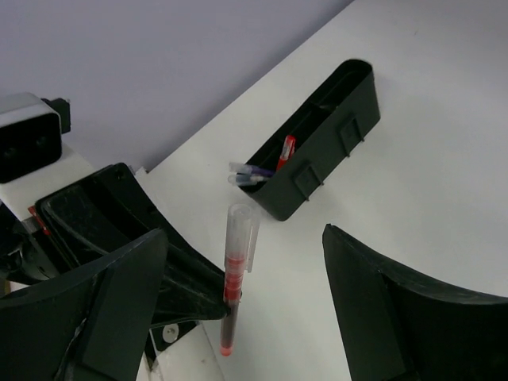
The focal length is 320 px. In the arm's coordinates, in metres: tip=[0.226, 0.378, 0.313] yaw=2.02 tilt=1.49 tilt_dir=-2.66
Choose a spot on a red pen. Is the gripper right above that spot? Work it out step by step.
Red pen: pixel (288, 148)
Going straight down, the gripper lands at: (244, 233)
Error right in the picture ~ -0.023 m, ignoring height (the point only appears right of the landing spot because of the viewpoint)
Error up in the picture ~ 0.193 m
Picture right, in the arm's axes = (cos(yaw), sin(yaw)) = (cos(2.02), sin(2.02)) = (-0.434, 0.901)
Picture up, in the arm's axes = (-sin(yaw), cos(yaw)) = (-0.901, -0.434)
Move = error right * picture right + error up * picture up = -0.023 * (-0.434, 0.901) + 0.193 * (-0.901, -0.434) = (-0.164, -0.104) m
Target = tip + move = (0.226, 0.378) + (-0.164, -0.104) = (0.062, 0.274) m
Distance to move = sqrt((-0.164)**2 + (-0.104)**2) = 0.194 m
Lined up (within 0.02 m)? 0.194 >= 0.02, so no
